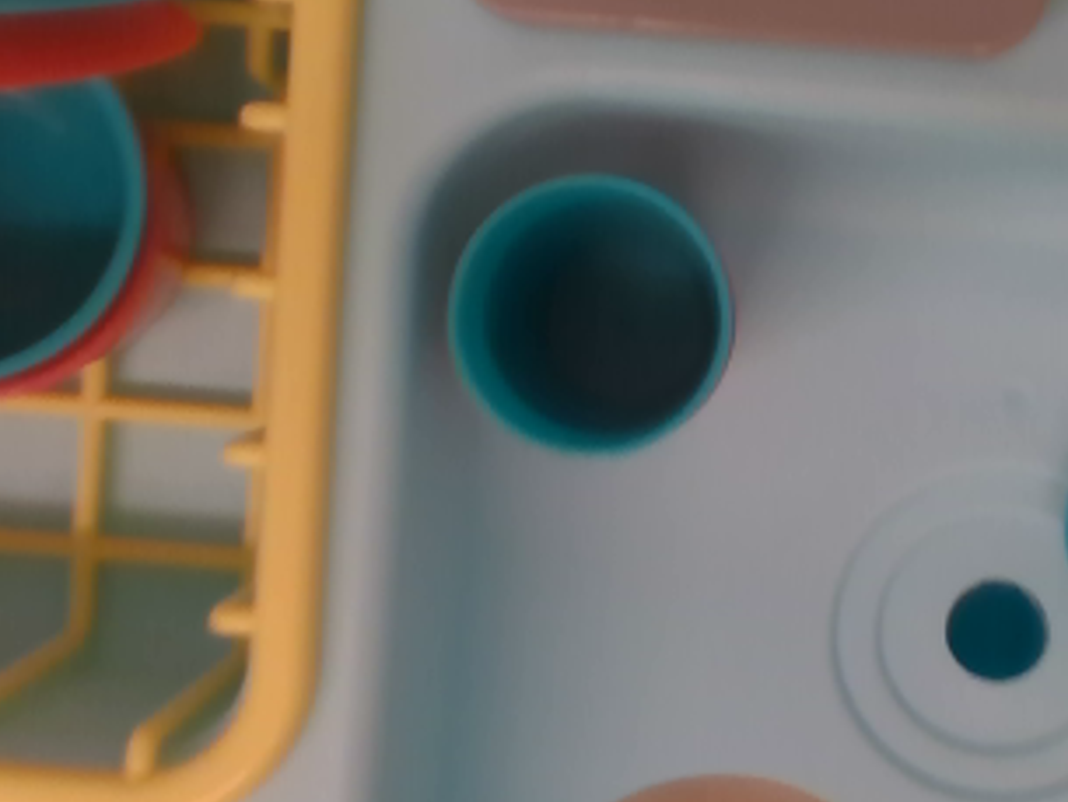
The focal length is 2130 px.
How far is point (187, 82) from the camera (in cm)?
37.7
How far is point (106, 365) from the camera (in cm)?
38.2
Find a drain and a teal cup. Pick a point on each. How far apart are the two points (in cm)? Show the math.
Drain: pixel (978, 663), depth ≈ 38.0 cm
Teal cup: pixel (590, 313), depth ≈ 36.6 cm
Difference in the image plane ≈ 9.2 cm
Depth difference = 38.0 - 36.6 = 1.4 cm
Straight-line distance = sqrt(difference in the image plane^2 + depth difference^2) = sqrt(9.2^2 + 1.4^2) = 9.3 cm
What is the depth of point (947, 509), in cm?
37.9
